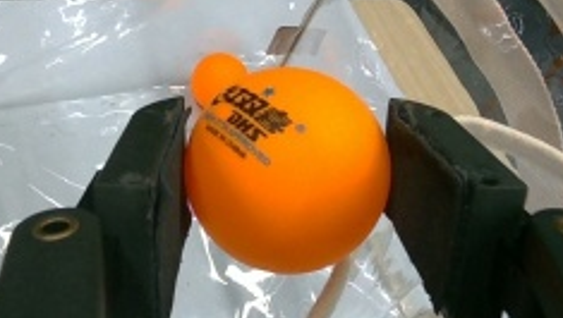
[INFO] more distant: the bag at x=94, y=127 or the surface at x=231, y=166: the bag at x=94, y=127
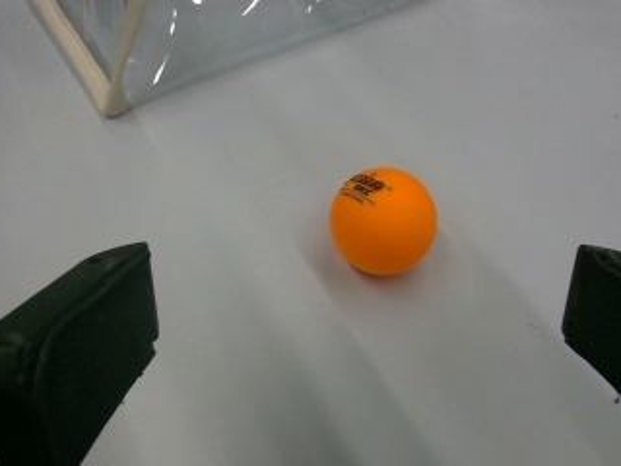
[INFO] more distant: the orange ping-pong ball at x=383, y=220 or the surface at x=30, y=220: the surface at x=30, y=220
